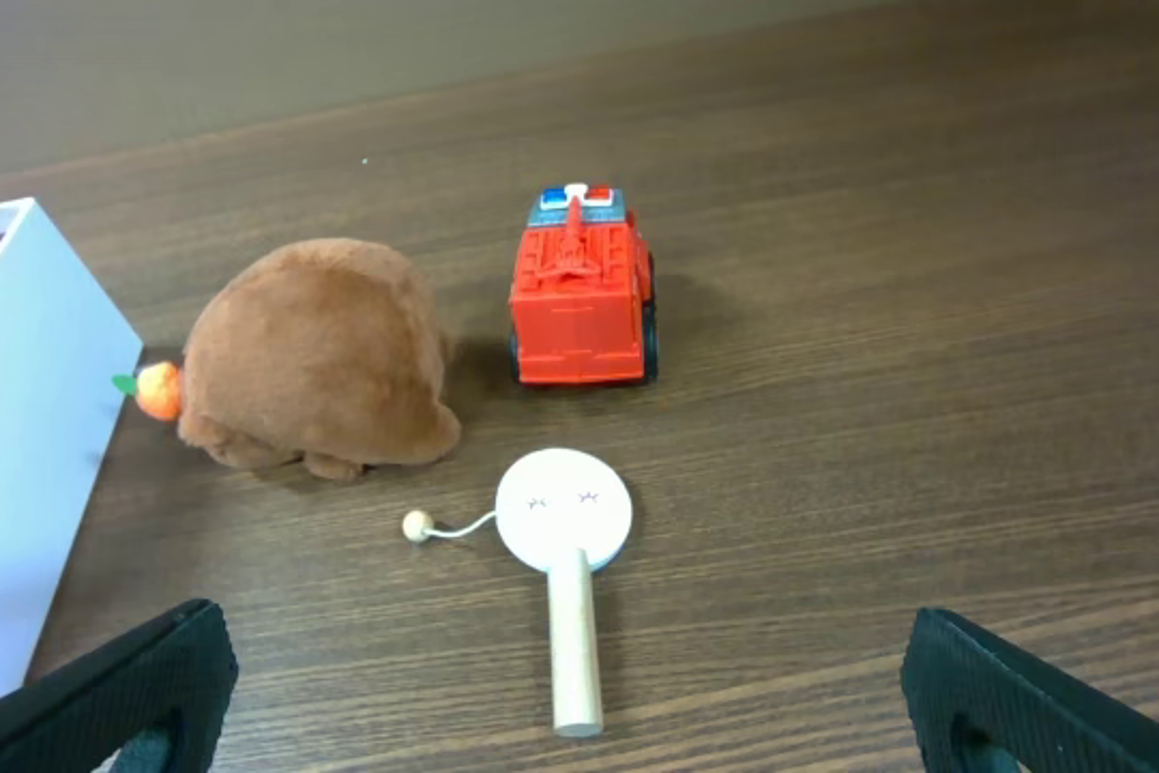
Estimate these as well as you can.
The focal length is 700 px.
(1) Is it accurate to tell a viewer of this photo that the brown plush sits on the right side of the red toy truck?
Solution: No
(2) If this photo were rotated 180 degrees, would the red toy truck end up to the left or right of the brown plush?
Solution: Left
